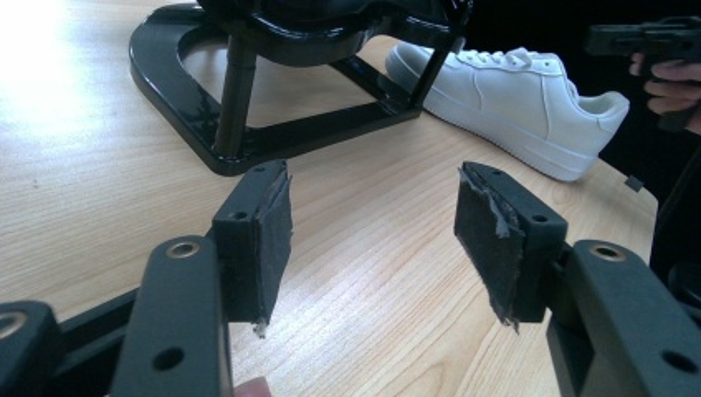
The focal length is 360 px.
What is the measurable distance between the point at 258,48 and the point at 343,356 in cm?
16.7

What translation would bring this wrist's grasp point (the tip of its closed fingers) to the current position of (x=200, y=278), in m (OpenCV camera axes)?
(-0.038, 0.013, -0.045)

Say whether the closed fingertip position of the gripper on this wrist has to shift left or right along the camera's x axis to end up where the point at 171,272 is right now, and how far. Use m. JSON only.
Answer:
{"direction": "left", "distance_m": 0.044}

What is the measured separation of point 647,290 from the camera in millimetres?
59

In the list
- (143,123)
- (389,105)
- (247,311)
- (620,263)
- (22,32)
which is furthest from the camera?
(389,105)

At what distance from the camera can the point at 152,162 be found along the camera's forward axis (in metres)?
0.229

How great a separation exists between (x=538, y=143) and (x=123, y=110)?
1.357ft

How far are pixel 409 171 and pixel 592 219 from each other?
0.749 feet

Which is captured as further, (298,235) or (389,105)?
(389,105)

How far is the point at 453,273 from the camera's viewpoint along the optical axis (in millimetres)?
254

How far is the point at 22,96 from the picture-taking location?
23.0 centimetres

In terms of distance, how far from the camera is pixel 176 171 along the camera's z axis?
0.230m

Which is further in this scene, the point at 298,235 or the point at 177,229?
the point at 298,235

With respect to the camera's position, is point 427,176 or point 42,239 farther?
point 427,176

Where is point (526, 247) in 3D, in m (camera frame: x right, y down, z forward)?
(0.038, 0.011, 0.077)

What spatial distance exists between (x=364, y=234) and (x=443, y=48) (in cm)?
19.2

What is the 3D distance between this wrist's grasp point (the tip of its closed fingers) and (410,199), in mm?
192

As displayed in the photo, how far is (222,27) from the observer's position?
0.619 ft

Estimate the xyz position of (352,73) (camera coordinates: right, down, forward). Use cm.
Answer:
(0.3, -14.9, 42.8)

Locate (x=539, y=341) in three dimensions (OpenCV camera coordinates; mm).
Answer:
(125, 95, 236)

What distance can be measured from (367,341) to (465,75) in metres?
0.332

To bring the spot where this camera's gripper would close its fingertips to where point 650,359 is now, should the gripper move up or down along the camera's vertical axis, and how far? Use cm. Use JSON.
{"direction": "down", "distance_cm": 1.9}

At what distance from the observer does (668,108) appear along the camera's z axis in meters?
0.394

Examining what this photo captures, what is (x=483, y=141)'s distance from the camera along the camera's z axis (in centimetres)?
43.7

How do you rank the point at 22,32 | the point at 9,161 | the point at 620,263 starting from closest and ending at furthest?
the point at 620,263 < the point at 9,161 < the point at 22,32

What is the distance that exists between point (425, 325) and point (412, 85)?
30.4 centimetres

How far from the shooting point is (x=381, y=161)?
325mm
